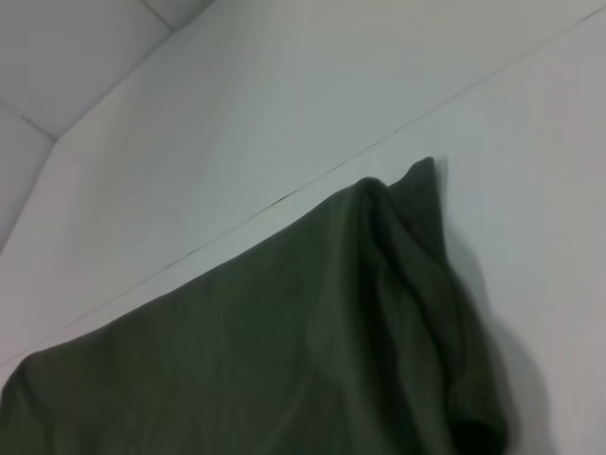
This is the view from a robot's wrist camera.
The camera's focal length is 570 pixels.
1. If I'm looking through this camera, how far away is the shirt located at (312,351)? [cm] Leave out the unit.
33.4
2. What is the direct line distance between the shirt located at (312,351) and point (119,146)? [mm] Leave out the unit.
652
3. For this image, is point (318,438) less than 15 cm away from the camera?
no
